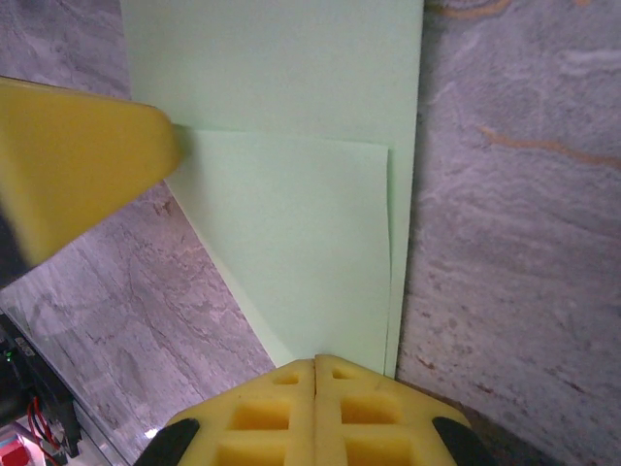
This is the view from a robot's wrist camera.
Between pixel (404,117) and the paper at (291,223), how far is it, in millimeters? Roughly 35 millimeters.
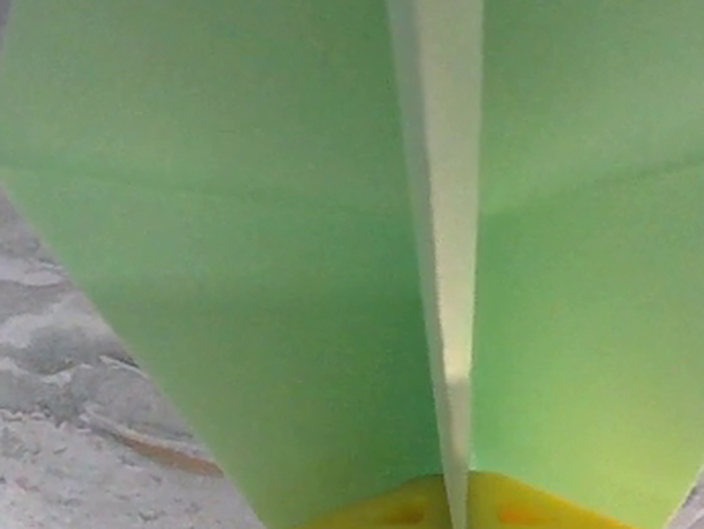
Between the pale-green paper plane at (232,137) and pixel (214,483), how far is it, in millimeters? Roughly 50 millimeters.
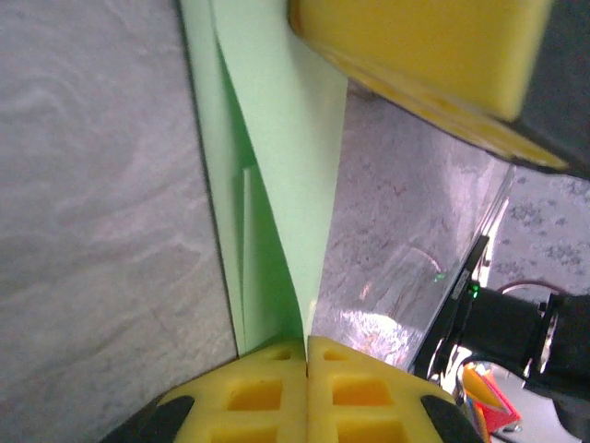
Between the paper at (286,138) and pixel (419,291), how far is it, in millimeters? Roughly 175 millimeters.
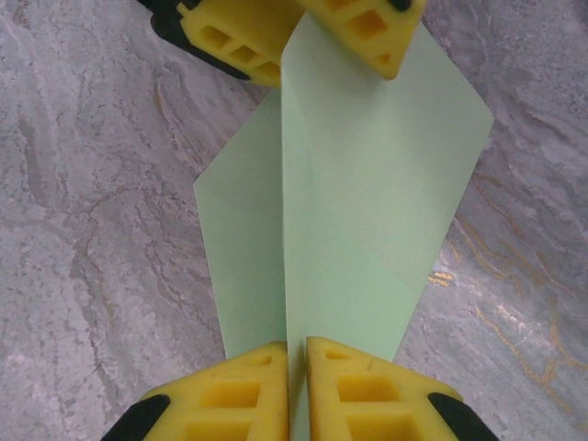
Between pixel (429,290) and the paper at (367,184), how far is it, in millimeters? Roughly 46 millimeters.
